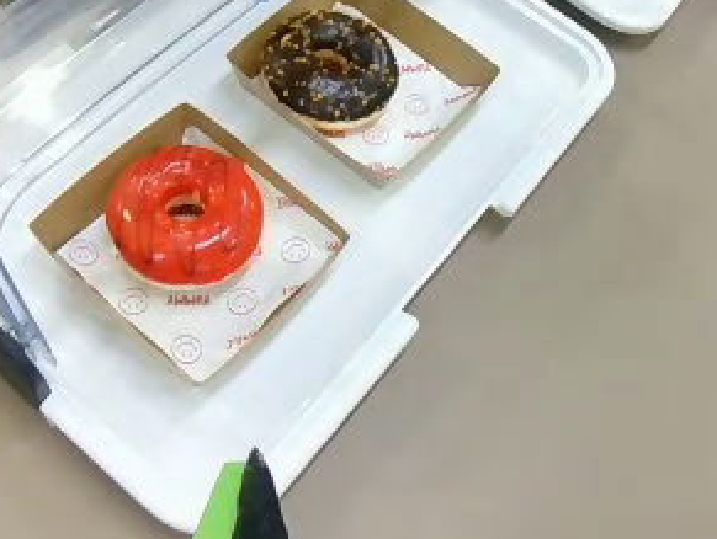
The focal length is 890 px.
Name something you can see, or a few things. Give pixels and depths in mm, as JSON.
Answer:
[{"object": "tabletop", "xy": [639, 281], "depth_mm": 582}]

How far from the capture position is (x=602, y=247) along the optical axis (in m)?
0.591

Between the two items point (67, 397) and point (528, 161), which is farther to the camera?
point (528, 161)

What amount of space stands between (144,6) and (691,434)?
1.352 ft

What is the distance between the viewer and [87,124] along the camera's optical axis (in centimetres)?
37.1

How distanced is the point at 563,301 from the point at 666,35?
0.277m

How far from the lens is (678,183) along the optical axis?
0.625 metres

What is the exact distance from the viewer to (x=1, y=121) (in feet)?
1.211

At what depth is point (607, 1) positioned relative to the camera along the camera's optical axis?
0.684 metres

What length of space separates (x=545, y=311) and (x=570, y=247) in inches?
2.08

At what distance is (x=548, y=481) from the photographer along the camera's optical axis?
51.2cm

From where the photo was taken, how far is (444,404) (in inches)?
20.64

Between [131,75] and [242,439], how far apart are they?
0.690ft

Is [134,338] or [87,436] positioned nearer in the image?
[87,436]

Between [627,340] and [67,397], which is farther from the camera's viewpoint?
[627,340]

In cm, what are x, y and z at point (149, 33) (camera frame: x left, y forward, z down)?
(9.6, 38.7, -10.5)

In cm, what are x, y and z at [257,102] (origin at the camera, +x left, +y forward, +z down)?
(6.7, 57.5, -10.9)

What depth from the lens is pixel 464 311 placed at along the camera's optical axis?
55.4 cm
